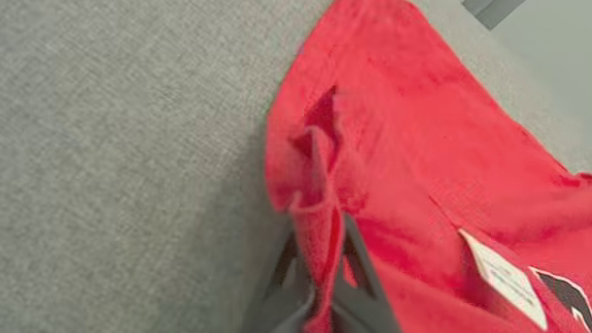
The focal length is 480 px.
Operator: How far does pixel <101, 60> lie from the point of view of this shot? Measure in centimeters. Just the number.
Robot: 14.5
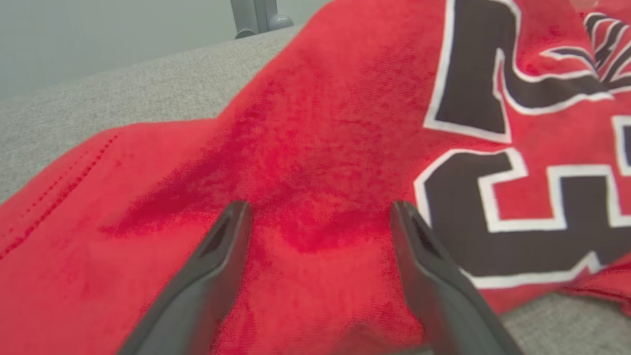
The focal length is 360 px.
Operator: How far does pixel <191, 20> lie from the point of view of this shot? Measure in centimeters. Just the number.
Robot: 50.5
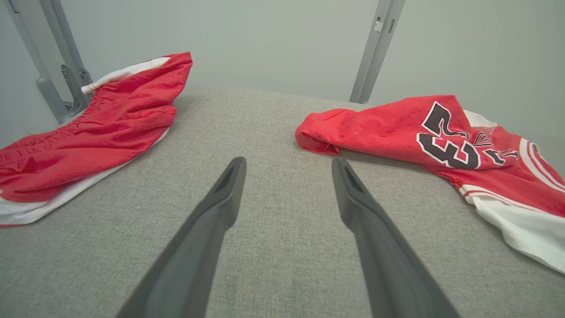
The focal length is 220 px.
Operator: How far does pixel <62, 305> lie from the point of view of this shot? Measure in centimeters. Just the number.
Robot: 13.2
